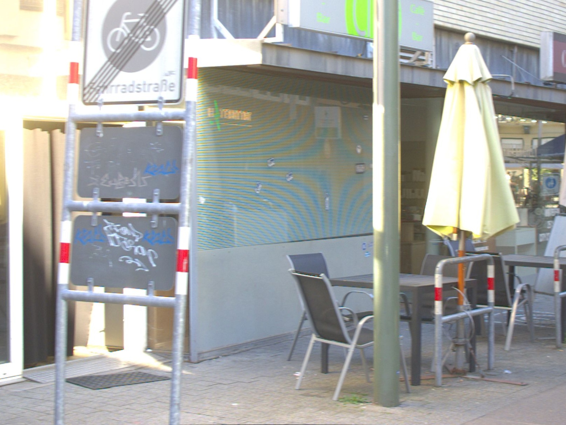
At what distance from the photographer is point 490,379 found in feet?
31.0

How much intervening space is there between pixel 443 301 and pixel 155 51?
3941 millimetres

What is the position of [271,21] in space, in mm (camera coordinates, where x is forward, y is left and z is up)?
(11019, 101, 1722)

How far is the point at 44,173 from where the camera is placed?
943 cm

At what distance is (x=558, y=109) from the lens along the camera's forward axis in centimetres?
1694

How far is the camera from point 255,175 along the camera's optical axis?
422 inches

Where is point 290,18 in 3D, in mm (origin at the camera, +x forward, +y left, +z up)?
(10094, -63, 1600)

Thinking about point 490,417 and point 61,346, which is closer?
point 490,417

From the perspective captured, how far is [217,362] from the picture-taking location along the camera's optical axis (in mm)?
10217

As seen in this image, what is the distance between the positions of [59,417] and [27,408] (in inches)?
13.3

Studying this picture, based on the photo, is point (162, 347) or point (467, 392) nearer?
point (467, 392)

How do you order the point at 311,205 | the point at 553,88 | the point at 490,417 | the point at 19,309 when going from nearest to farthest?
the point at 490,417
the point at 19,309
the point at 311,205
the point at 553,88

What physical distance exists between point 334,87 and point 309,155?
855mm

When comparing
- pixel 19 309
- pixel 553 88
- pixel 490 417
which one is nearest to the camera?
pixel 490 417

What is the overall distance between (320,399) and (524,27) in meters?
8.40

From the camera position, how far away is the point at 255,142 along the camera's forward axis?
10.7 m

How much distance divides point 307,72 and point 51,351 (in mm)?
3058

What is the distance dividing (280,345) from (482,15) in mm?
5465

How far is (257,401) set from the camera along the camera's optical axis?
340 inches

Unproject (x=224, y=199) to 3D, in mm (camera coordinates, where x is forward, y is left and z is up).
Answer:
(10317, 496, 108)

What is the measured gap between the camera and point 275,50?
964cm

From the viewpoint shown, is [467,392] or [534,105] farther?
[534,105]

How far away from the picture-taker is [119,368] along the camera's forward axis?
9.72 meters
